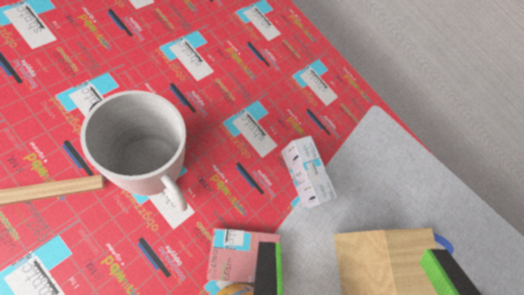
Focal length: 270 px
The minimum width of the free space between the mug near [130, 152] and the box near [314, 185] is 15.7 cm.
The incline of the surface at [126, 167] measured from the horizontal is 0 degrees.
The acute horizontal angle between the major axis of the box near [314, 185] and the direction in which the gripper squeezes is 66 degrees.
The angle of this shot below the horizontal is 65 degrees.
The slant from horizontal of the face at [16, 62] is 0 degrees.
